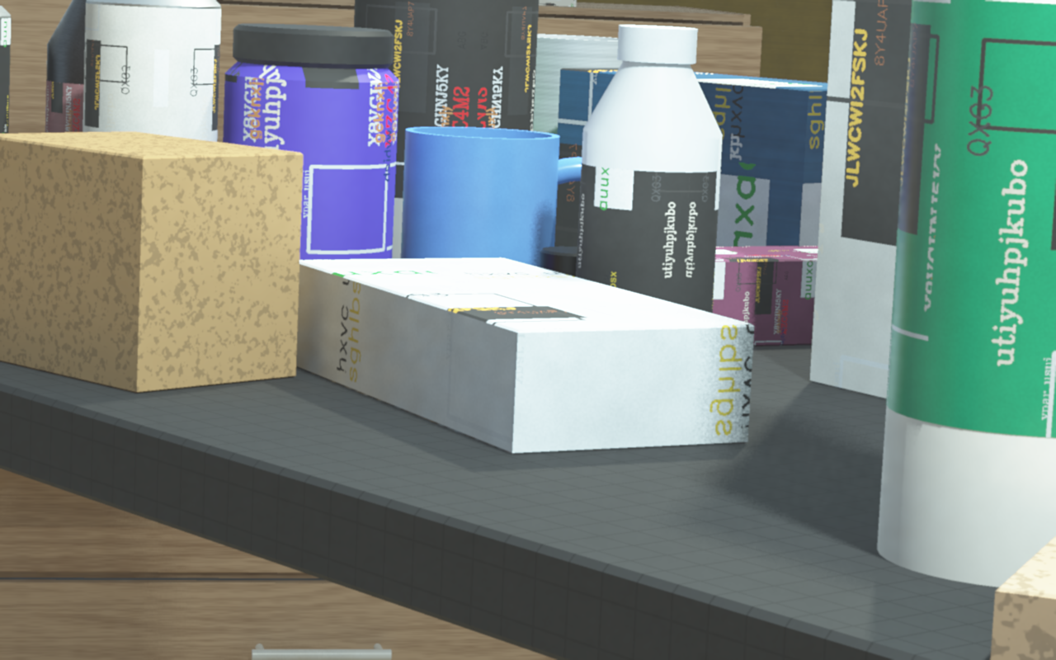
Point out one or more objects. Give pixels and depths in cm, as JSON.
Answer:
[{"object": "box", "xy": [148, 259], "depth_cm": 94.0}]

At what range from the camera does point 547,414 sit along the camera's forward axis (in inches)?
34.05

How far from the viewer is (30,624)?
277.8cm

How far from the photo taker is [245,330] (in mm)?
975

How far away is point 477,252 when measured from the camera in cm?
113.2

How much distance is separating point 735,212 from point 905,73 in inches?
12.07

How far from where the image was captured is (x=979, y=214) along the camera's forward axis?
70.0 cm

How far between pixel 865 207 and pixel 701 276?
0.229 feet

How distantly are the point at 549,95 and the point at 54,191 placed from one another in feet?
1.64

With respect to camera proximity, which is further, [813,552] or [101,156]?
[101,156]

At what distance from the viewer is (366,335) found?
37.78 inches

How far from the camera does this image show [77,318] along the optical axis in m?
0.96

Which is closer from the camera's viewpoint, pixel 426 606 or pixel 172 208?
pixel 426 606

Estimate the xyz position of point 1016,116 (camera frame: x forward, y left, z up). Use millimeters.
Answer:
(692, -124, 54)

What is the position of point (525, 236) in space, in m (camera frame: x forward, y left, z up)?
(1.138, 0.001, 0.039)

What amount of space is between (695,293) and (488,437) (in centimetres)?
18.5

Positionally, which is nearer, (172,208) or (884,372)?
(172,208)

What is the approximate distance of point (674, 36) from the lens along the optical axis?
1.03 m
